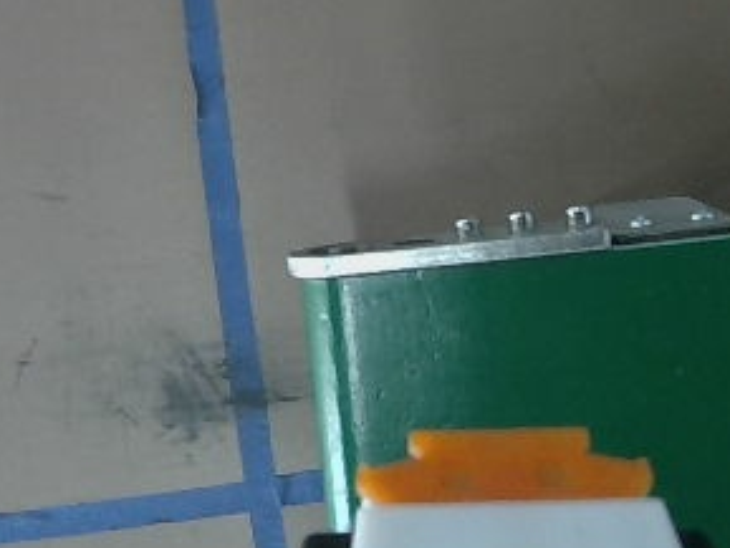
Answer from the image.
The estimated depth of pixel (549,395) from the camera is 300 mm.
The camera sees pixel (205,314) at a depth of 375 mm.
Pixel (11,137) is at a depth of 372 mm.
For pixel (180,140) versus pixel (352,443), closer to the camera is pixel (352,443).
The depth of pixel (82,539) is 388 mm.
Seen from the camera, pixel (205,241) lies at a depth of 372 mm.
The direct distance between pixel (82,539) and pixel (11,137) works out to 131 mm.
